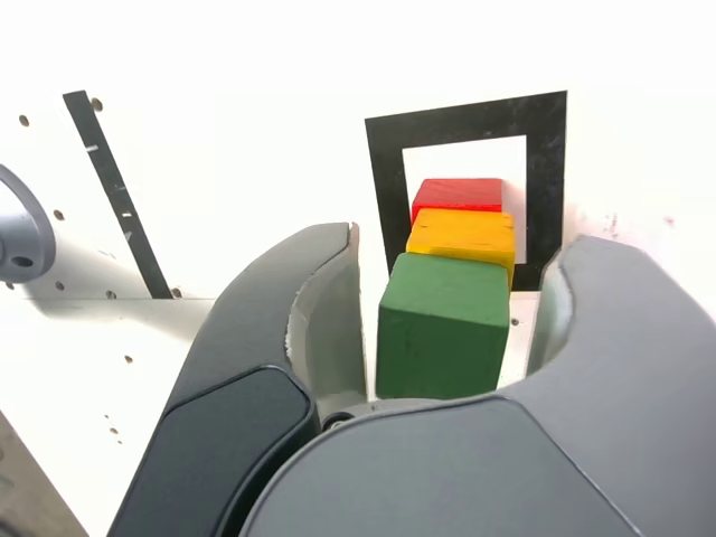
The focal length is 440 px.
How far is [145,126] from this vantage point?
26.7 cm

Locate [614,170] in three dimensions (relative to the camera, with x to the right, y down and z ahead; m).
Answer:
(0.125, -0.048, 0.209)

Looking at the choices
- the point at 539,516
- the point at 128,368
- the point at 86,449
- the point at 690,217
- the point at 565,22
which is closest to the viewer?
the point at 539,516

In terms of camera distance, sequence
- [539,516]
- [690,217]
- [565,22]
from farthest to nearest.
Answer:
[690,217] > [565,22] > [539,516]

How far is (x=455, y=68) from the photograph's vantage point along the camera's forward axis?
207 millimetres

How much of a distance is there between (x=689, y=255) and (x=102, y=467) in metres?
0.576

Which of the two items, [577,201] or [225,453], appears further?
[577,201]

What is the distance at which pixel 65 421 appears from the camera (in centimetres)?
46.0

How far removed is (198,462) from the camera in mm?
62

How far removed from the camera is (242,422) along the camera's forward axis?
0.066 meters

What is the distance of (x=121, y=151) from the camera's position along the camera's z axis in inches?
11.02

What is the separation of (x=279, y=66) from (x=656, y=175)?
0.637 ft

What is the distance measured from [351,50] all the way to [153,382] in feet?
1.058

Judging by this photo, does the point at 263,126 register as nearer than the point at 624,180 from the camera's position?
No

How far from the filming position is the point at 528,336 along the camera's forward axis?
0.875 feet

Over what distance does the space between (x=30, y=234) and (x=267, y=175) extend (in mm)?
201

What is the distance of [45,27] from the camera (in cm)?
25.4

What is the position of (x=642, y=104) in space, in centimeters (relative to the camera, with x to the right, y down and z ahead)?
(12.9, -7.4, 19.3)

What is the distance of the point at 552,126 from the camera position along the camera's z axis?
207 millimetres

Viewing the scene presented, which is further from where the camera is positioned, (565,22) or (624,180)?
(624,180)

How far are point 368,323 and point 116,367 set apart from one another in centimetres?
25.1

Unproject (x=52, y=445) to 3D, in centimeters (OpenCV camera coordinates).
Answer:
(-34.7, 20.2, 49.5)

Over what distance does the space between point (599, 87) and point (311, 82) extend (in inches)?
5.42
